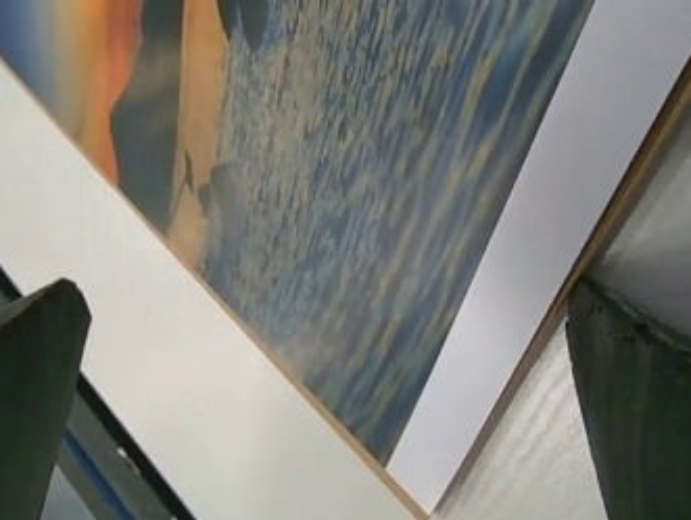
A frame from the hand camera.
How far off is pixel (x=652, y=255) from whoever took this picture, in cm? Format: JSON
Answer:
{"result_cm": 13.3}
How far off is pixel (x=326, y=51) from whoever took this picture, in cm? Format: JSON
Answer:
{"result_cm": 16.8}
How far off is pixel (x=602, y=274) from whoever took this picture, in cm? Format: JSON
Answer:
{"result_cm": 14.3}
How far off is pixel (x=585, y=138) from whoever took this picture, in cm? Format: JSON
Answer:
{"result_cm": 13.1}
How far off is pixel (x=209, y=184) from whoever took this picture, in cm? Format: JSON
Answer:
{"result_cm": 23.1}
